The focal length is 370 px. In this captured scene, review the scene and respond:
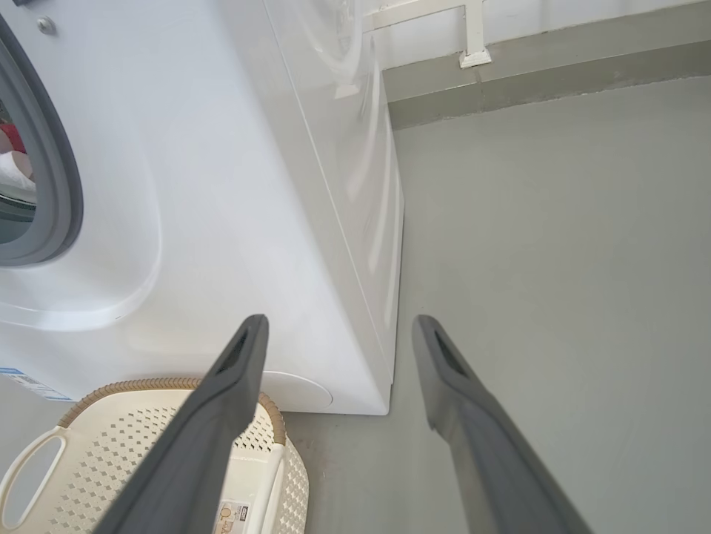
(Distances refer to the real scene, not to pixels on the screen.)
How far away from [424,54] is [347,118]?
0.80 meters

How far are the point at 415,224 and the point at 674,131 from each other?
1.563 feet

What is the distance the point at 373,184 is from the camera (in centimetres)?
40.7

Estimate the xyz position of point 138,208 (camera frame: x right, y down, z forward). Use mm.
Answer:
(-147, -40, 235)

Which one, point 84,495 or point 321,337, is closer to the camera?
point 321,337

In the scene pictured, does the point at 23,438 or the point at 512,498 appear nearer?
the point at 512,498

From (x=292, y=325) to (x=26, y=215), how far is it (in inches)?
11.63

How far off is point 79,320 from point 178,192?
0.25 metres

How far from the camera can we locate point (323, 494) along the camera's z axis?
38.9 cm

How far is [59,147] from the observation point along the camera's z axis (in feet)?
0.69

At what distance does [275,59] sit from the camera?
0.18 metres

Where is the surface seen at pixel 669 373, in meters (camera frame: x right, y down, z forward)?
(0.326, 0.111, 0.394)

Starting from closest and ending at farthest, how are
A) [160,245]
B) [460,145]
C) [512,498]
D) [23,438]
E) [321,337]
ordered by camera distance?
[512,498]
[160,245]
[321,337]
[23,438]
[460,145]

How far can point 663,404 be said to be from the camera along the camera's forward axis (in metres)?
0.38

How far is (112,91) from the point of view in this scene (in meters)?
0.17

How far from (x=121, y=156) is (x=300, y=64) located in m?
0.12

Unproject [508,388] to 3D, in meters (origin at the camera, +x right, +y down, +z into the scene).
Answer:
(0.171, 0.137, 0.423)

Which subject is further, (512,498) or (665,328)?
(665,328)

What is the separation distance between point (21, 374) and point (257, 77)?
59.7 cm

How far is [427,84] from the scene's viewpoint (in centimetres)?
87.9

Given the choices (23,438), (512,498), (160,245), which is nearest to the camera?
(512,498)

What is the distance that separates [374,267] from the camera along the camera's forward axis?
37.8 centimetres

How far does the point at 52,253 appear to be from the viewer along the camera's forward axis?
0.948 feet
